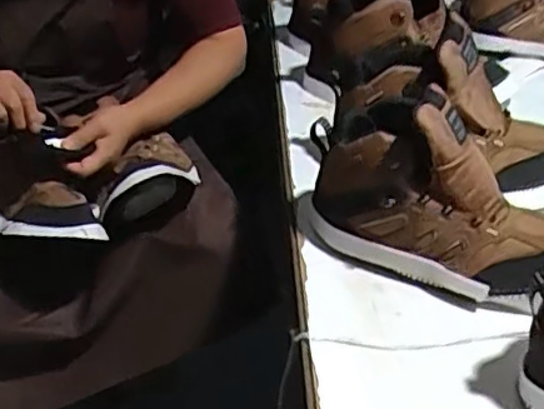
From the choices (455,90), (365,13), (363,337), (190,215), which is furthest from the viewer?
(190,215)

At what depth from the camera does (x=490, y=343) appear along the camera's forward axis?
61.5 centimetres

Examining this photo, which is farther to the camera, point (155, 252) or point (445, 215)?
point (155, 252)

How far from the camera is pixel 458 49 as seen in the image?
0.730m

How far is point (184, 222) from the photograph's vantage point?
3.357 feet

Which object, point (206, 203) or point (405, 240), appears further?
point (206, 203)

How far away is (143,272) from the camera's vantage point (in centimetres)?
97.1

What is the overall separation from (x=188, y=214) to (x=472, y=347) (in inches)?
20.27

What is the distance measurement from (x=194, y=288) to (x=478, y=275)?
1.470ft

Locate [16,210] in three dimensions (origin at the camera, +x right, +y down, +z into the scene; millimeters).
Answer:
(-341, 8, 928)

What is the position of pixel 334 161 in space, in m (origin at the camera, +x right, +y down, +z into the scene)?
(0.059, -0.040, 0.688)

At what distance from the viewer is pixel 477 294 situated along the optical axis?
0.645m

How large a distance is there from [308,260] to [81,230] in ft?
1.085

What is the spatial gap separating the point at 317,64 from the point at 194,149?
8.63 inches

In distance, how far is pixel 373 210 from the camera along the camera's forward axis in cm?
66.2

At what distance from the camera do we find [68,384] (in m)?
0.977

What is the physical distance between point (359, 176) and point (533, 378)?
22.8 cm

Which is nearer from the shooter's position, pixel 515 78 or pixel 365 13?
pixel 365 13

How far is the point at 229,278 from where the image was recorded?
0.980 m

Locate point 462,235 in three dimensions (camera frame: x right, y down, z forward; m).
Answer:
(0.171, 0.029, 0.655)

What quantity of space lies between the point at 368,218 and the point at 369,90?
176 mm

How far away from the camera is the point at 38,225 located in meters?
0.870

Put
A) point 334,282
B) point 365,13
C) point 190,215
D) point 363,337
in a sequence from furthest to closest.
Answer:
point 190,215, point 365,13, point 334,282, point 363,337
